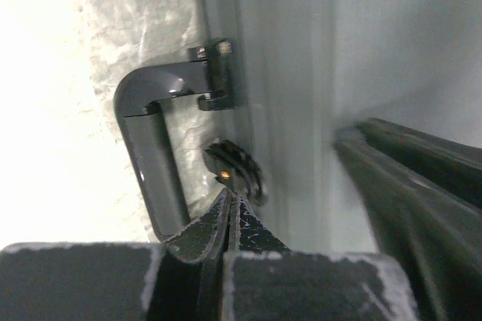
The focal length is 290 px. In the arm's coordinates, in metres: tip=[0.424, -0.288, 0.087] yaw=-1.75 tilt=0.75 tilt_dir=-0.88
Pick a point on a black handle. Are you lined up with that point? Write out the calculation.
Black handle: pixel (156, 152)
Spot straight below the gripper: (185, 155)
Offset right in the picture ≈ -0.024 m
Offset up in the picture ≈ 0.012 m
Picture right, in the arm's axes = (cos(yaw), sin(yaw)) = (cos(-1.75), sin(-1.75)) = (-0.178, -0.984)
Picture up, in the arm's axes = (-sin(yaw), cos(yaw)) = (0.984, -0.178)
Move = offset right × picture right + offset up × picture up = -0.024 × (-0.178, -0.984) + 0.012 × (0.984, -0.178) = (0.016, 0.021) m
New position = tip + move = (0.424, -0.288) + (0.016, 0.021) = (0.440, -0.267) m
Distance to move = √(0.016² + 0.021²) = 0.026 m
Lined up (within 0.02 m)? 0.026 ≥ 0.02, so no
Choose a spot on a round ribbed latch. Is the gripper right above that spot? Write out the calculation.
Round ribbed latch: pixel (236, 168)
Spot straight below the gripper: (185, 155)
Offset right in the picture ≈ 0.015 m
Offset up in the picture ≈ 0.004 m
Picture right, in the arm's axes = (cos(yaw), sin(yaw)) = (cos(-1.75), sin(-1.75)) = (-0.178, -0.984)
Picture up, in the arm's axes = (-sin(yaw), cos(yaw)) = (0.984, -0.178)
Move = offset right × picture right + offset up × picture up = 0.015 × (-0.178, -0.984) + 0.004 × (0.984, -0.178) = (0.001, -0.015) m
New position = tip + move = (0.424, -0.288) + (0.001, -0.015) = (0.425, -0.303) m
Distance to move = √(0.001² + (-0.015)²) = 0.015 m
Lined up (within 0.02 m)? 0.015 < 0.02, so yes
